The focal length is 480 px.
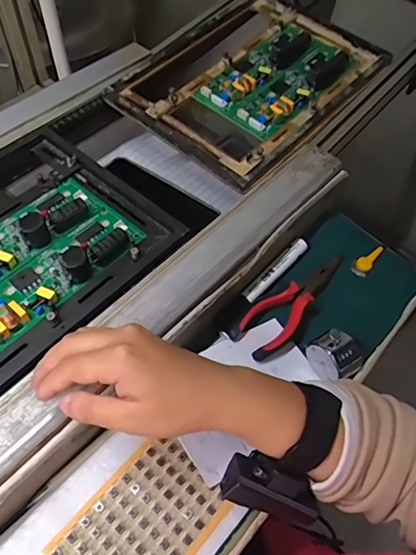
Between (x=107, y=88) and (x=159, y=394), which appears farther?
(x=107, y=88)

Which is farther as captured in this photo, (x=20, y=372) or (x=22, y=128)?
(x=22, y=128)

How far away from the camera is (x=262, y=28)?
692 mm

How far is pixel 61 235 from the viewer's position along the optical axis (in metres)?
0.47

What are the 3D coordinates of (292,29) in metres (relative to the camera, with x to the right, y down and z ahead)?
(0.120, -0.349, 0.686)

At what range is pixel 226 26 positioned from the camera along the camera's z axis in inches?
27.08

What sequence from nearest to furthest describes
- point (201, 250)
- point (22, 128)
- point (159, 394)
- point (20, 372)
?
point (159, 394)
point (20, 372)
point (201, 250)
point (22, 128)

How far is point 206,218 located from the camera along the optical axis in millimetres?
604

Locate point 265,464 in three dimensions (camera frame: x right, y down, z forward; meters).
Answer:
(0.041, 0.134, 0.344)

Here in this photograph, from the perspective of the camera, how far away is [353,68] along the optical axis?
0.65 metres

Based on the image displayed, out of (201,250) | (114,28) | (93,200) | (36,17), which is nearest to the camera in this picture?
(201,250)

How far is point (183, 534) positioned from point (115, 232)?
0.26 meters

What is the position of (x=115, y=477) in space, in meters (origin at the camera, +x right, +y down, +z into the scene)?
(-0.074, 0.160, 0.384)

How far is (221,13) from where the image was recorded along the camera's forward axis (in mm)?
681

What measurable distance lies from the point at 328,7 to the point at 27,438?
3.190 ft

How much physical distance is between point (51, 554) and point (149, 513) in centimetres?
7.4

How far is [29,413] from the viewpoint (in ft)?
1.16

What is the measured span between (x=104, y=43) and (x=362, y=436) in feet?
3.46

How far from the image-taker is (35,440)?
1.132 ft

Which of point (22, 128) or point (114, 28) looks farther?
point (114, 28)

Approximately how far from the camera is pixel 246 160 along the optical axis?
53.9 centimetres

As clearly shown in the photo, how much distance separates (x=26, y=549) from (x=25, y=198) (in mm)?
320

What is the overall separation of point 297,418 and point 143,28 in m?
1.38
